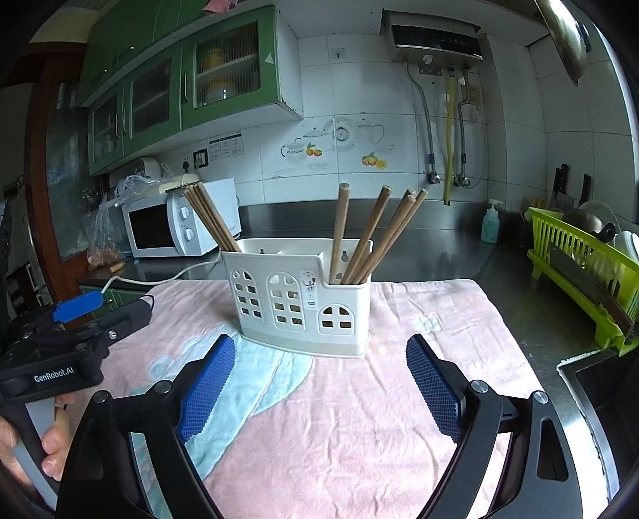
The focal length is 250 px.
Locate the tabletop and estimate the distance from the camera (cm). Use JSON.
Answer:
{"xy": [439, 248], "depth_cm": 72.1}

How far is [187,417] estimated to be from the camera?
0.060 metres

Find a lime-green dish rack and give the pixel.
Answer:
(564, 285)

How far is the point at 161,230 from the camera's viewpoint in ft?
2.544

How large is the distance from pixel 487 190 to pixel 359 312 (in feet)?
3.117

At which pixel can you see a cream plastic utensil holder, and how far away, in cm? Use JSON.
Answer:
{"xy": [303, 303], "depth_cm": 29.4}

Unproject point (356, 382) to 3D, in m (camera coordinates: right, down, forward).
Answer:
(0.045, 0.132, 0.270)

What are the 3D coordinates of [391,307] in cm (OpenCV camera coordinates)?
(12.5, 6.2, 41.1)

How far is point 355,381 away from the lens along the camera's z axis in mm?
270

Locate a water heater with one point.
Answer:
(435, 40)

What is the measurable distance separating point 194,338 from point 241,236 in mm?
727

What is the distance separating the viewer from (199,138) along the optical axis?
902 millimetres

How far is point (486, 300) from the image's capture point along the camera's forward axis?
1.265ft

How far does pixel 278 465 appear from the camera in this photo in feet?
0.573

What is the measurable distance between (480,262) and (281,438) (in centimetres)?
65.7

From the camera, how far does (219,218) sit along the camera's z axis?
0.276m

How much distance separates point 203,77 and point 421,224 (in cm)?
102.8

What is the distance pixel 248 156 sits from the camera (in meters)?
0.965

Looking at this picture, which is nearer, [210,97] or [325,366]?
[325,366]

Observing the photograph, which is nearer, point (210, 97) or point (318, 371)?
point (318, 371)

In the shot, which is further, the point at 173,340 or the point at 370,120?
the point at 370,120
